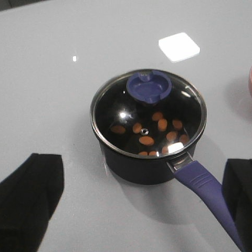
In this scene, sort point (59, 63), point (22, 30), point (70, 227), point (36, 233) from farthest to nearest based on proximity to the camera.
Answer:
point (22, 30) > point (59, 63) > point (70, 227) > point (36, 233)

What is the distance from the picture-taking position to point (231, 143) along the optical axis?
1.449 feet

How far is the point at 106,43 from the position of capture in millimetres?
639

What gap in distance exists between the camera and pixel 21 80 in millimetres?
569

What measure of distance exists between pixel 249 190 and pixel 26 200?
7.4 centimetres

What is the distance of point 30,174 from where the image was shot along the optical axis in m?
0.098

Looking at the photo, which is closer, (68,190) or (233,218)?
(233,218)

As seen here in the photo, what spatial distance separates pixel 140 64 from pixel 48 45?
236mm

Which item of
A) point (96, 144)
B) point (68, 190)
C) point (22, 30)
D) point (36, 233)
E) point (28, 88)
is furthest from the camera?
point (22, 30)

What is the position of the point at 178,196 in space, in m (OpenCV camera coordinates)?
(0.080, 0.107, 0.396)

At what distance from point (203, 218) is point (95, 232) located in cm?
15.3

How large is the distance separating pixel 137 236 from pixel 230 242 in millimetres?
125

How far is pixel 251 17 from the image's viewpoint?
26.53 inches

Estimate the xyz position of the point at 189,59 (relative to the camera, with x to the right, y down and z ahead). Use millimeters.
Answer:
(146, -155, 587)

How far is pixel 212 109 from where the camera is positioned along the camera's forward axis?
0.490 m

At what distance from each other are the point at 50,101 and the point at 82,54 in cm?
15.6

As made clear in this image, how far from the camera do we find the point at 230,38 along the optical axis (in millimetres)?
626

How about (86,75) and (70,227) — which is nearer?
(70,227)

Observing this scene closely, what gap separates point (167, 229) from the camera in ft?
1.213

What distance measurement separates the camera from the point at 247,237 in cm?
8.7

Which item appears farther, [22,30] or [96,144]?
[22,30]

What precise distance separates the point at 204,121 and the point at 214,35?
37.3 centimetres

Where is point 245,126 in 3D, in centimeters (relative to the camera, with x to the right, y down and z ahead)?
(21.8, 0.1, 46.1)
